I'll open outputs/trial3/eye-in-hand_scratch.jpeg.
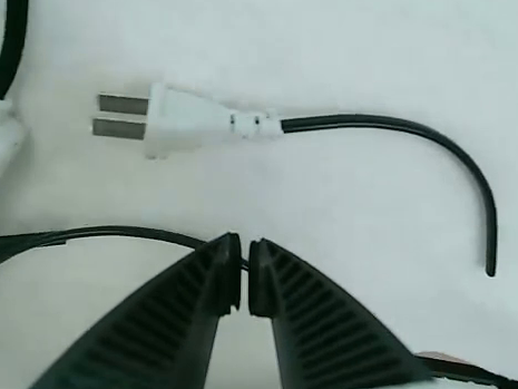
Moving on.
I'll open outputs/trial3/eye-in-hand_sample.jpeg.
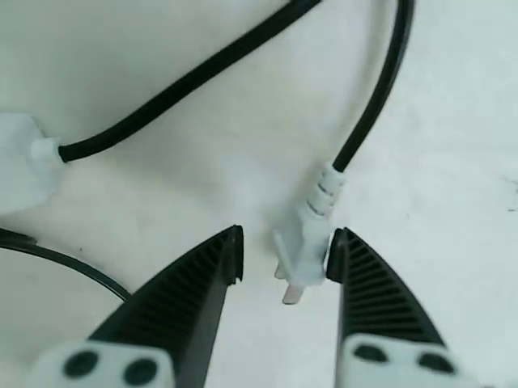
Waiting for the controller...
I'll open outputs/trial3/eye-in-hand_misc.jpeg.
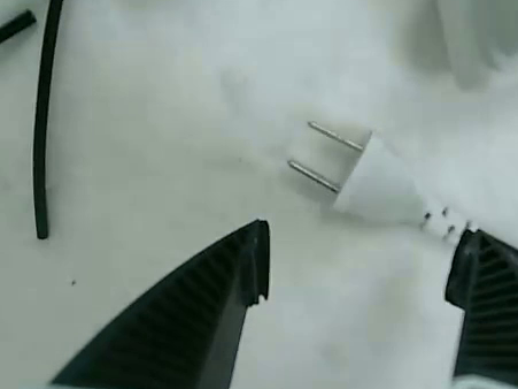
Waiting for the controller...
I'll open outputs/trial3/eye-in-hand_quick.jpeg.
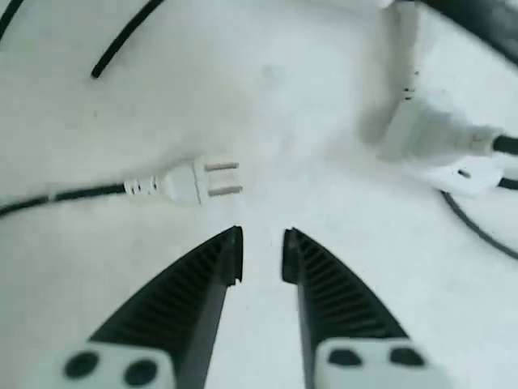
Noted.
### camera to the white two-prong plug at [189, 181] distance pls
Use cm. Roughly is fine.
17 centimetres

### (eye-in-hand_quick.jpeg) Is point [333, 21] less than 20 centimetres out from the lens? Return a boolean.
True

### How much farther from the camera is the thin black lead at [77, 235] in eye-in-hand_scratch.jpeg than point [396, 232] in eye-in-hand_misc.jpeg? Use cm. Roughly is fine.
3 centimetres

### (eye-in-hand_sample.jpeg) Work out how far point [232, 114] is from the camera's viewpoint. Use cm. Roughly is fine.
12 centimetres

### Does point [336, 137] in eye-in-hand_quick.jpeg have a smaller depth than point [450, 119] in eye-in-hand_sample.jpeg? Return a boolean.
False

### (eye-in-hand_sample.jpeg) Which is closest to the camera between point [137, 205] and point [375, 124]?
Point [375, 124]

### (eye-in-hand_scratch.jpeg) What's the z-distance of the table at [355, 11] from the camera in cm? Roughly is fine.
14 centimetres

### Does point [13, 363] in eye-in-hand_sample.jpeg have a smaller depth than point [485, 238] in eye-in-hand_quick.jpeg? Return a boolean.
False

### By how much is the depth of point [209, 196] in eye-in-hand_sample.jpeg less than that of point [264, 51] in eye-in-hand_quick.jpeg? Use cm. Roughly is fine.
2 centimetres

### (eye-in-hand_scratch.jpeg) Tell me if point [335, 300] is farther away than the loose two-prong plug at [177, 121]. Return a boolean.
False

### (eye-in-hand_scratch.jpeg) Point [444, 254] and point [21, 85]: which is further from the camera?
Point [444, 254]

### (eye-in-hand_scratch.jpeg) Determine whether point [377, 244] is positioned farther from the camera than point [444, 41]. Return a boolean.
True

